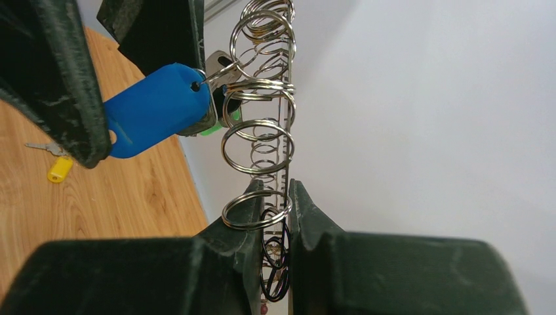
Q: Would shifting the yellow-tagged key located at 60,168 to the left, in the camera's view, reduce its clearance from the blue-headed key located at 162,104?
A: No.
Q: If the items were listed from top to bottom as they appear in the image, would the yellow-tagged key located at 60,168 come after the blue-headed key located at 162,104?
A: Yes.
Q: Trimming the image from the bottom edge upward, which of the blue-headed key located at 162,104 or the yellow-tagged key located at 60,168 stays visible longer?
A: The blue-headed key.
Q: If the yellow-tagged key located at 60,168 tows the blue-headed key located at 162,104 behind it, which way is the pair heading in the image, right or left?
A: Left.
